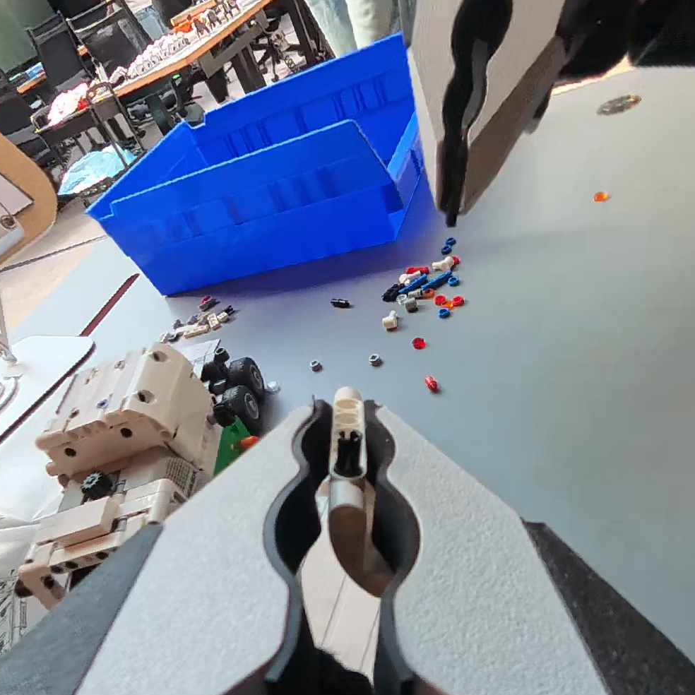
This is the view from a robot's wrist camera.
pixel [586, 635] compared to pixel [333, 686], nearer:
pixel [586, 635]
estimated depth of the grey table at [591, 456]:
10.2 inches
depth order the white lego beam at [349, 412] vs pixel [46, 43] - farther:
pixel [46, 43]
